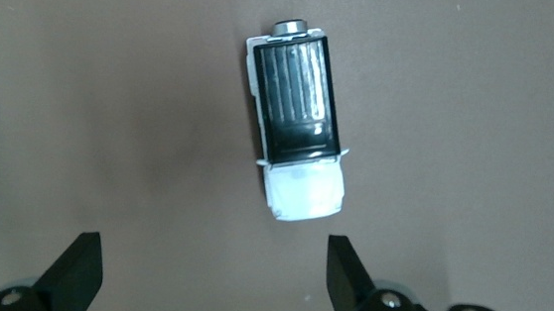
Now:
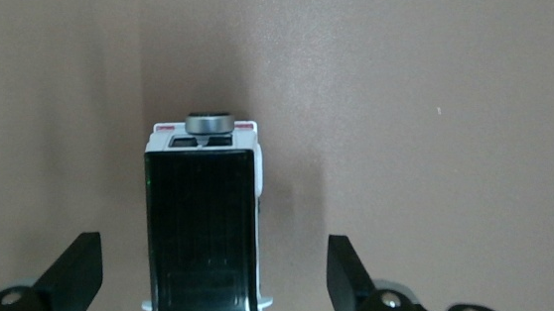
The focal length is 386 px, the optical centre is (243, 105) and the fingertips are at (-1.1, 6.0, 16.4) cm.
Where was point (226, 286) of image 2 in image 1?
[316, 132]
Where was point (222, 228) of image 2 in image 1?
[308, 92]
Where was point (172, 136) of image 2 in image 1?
[265, 39]
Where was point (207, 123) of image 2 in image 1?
[289, 26]
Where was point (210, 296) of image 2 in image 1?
[306, 141]
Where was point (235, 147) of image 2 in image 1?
[313, 36]
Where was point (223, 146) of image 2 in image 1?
[305, 37]
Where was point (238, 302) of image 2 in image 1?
[327, 141]
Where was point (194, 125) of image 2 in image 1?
[279, 29]
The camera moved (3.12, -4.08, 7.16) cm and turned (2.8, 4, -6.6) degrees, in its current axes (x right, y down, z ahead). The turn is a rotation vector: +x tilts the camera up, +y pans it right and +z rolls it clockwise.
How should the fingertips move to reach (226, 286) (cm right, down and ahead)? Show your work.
Match in image 1: (316, 132)
Lens distortion: small
With the camera's turn undone = (316, 132) rotated by (-2.8, -4, 6.6) degrees = (284, 157)
Disparity in y = 157 − 286 = -129 px
Pixels from centre = 157 − 105 = 52 px
Depth = (focal length × move down − pixels from centre × move ahead) ÷ disparity = (386 × (-4.08) − 52 × 7.16) ÷ (-129) = (-1574.88 − 372.32) ÷ (-129) = -1947.2 ÷ (-129) = 15.1 cm
Right of the camera = (x − centre x) × depth ÷ focal length = (226 − 243) × 15.1 ÷ 386 = -0.7 cm
Down from the camera = (y − centre y) × depth ÷ focal length = (286 − 105) × 15.1 ÷ 386 = 7.1 cm
From the fingertips = (right, down, depth) − fingertips = (-0.7, 7.1, 15.1) − (-1.1, 6.0, 16.4) = (0.4, 1.1, -1.3) cm
Is that point where the fingertips would close? yes
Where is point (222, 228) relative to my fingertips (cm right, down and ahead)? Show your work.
Match in image 1: (308, 92)
Lens distortion: small
With the camera's turn undone = (308, 92) rotated by (-2.8, -4, 6.6) degrees = (281, 117)
Disparity in y = 117 − 228 = -111 px
Pixels from centre = 117 − 105 = 12 px
Depth = (focal length × move down − pixels from centre × move ahead) ÷ disparity = (386 × (-4.08) − 12 × 7.16) ÷ (-111) = (-1574.88 − 85.92) ÷ (-111) = -1660.8 ÷ (-111) = 15.0 cm
Right of the camera = (x − centre x) × depth ÷ focal length = (222 − 243) × 15.0 ÷ 386 = -0.8 cm
Down from the camera = (y − centre y) × depth ÷ focal length = (228 − 105) × 15.0 ÷ 386 = 4.8 cm
From the fingertips = (right, down, depth) − fingertips = (-0.8, 4.8, 15.0) − (-1.1, 6.0, 16.4) = (0.3, -1.2, -1.4) cm
Is that point where the fingertips would close? maybe
